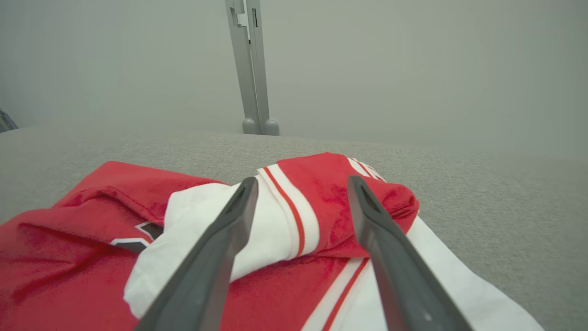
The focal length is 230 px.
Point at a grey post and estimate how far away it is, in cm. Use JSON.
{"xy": [250, 69], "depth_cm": 56.2}
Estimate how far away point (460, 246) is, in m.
0.184
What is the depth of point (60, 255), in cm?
15.1
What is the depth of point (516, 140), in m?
0.553
